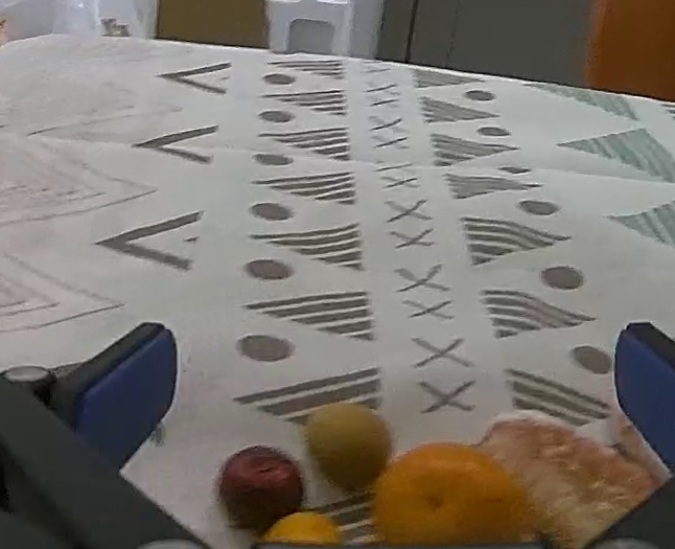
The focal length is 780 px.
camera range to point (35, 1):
57.3 in
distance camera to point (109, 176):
14.2 in
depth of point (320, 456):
9.3 in
